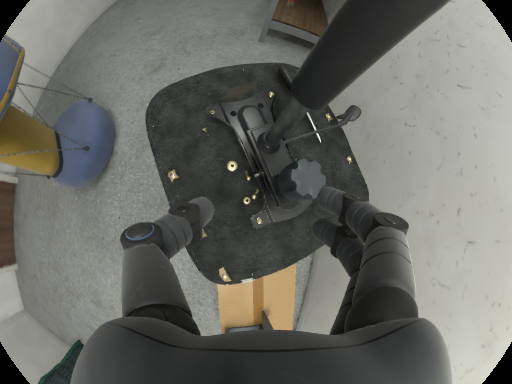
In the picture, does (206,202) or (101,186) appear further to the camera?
(101,186)

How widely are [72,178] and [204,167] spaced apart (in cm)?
91.2

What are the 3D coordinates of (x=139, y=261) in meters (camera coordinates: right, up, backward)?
(-0.051, -0.030, -0.063)

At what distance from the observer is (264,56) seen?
1081 mm

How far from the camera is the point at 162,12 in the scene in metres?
0.943

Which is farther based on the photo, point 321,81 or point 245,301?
point 245,301

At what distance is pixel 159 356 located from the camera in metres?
0.021

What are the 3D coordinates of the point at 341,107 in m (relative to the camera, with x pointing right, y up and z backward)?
(0.536, 0.530, -0.947)

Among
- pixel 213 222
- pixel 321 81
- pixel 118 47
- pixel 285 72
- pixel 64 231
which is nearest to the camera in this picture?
pixel 321 81

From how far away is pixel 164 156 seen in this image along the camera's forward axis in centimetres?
34.6

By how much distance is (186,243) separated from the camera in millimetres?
112

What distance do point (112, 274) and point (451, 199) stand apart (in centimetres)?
157.3

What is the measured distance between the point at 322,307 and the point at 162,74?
174.2cm

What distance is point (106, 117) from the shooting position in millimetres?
712

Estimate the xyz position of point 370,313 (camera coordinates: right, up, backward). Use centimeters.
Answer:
(3.1, -3.3, -3.4)

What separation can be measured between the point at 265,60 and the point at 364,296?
1447 millimetres

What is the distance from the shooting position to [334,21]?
7.9 cm

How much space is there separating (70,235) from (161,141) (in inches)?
45.02

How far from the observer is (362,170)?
733mm

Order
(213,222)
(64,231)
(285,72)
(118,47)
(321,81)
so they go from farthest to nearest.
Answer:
1. (118,47)
2. (64,231)
3. (285,72)
4. (213,222)
5. (321,81)

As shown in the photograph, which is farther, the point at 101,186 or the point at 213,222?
the point at 101,186

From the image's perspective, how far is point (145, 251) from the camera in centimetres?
7.0

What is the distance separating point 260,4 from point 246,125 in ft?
6.719
